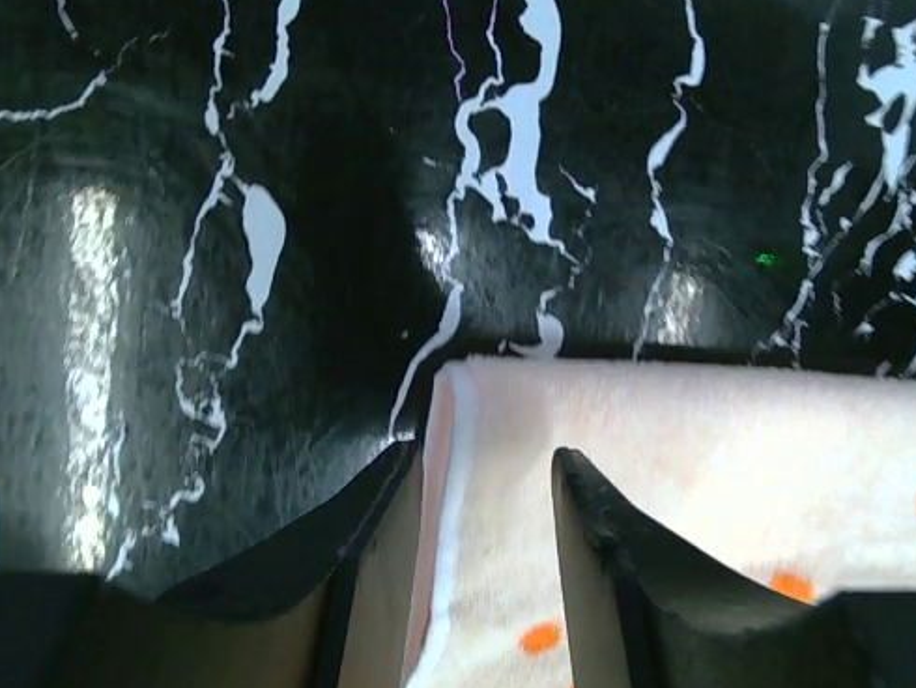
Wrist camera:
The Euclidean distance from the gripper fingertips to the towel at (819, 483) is 109 millimetres.
